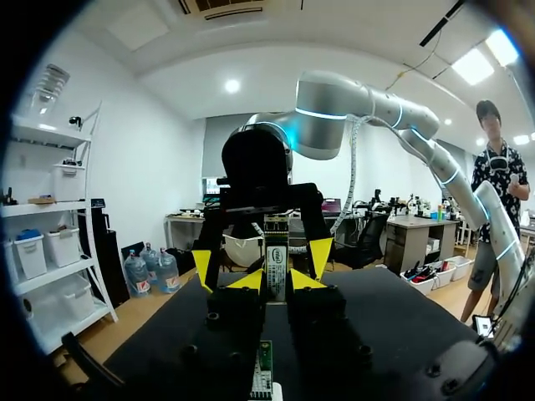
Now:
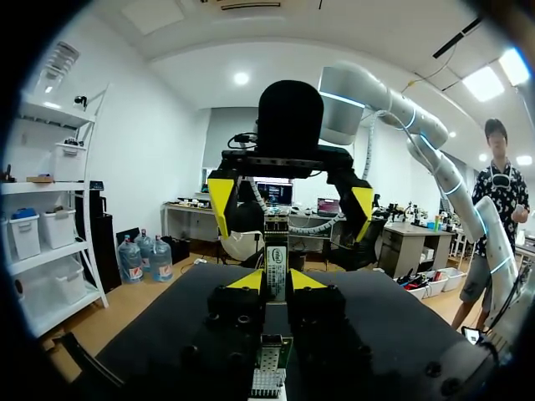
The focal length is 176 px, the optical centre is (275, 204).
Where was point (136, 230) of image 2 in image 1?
[141, 244]
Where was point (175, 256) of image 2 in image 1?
[181, 268]
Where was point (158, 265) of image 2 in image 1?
[165, 277]
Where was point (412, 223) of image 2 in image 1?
[415, 215]
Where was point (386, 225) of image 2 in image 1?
[389, 220]
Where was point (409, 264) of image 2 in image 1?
[415, 257]
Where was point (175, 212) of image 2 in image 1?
[179, 224]
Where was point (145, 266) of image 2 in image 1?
[152, 279]
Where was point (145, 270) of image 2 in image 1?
[152, 283]
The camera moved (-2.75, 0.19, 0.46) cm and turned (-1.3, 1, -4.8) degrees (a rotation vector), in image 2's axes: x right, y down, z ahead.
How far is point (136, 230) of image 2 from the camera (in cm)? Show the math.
Same point in image 1: (141, 244)
Lens distortion: too large to triangulate
Depth ~ 179.0 cm
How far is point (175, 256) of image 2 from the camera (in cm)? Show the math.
Same point in image 1: (181, 268)
Lens distortion: too large to triangulate
Depth ~ 202.4 cm
